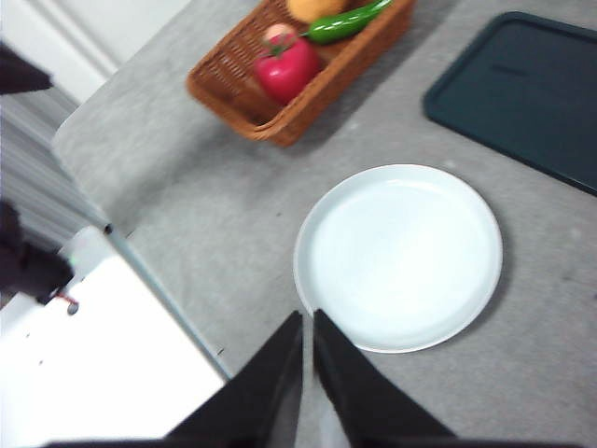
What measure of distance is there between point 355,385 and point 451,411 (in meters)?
0.285

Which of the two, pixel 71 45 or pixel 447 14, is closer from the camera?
pixel 447 14

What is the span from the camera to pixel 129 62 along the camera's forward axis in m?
0.751

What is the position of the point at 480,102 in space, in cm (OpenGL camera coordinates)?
(18.0, 12.5, -43.6)

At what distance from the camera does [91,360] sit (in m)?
0.468

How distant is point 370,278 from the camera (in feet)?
1.288

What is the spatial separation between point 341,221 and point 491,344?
0.578ft

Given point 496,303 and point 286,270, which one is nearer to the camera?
point 496,303

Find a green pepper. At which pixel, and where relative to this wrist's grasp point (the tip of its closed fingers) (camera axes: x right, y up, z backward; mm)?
[347, 22], offset (50, 275, -396)

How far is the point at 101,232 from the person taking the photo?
1.854 ft

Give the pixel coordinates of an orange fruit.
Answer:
(316, 8)

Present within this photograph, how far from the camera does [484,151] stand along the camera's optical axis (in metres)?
0.413

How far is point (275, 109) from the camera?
54.3cm

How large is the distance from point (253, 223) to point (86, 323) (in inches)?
9.08

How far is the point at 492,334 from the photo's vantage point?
1.103 feet

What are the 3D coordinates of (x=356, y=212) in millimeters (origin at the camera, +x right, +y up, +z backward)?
(52, 11, -430)

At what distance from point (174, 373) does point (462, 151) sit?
0.364 meters

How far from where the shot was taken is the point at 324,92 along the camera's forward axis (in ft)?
1.585

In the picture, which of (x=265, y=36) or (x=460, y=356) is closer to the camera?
(x=460, y=356)
